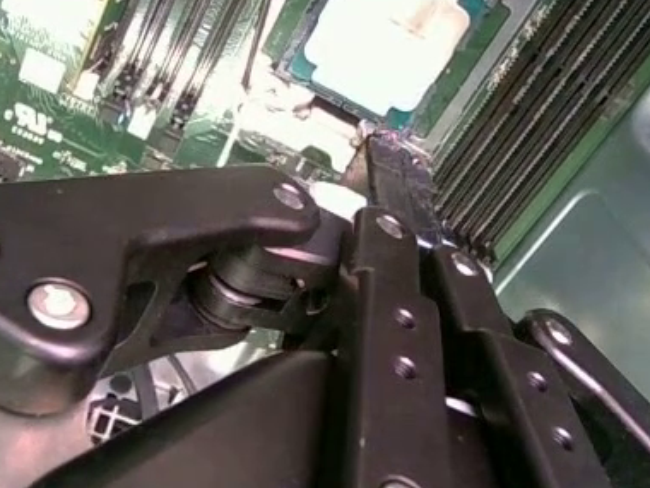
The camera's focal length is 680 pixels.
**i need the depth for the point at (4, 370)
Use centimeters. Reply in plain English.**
Estimated at 6.6 centimeters.

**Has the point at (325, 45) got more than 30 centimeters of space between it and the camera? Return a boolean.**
false

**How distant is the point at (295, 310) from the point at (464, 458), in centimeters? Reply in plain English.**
About 4.1 centimeters, straight-line.

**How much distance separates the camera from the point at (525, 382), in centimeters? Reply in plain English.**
Close to 9.2 centimeters.

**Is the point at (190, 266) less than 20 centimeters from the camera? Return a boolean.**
true

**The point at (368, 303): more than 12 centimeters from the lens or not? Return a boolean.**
false

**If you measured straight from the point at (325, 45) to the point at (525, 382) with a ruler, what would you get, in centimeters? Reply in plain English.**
My estimate is 15.1 centimeters.

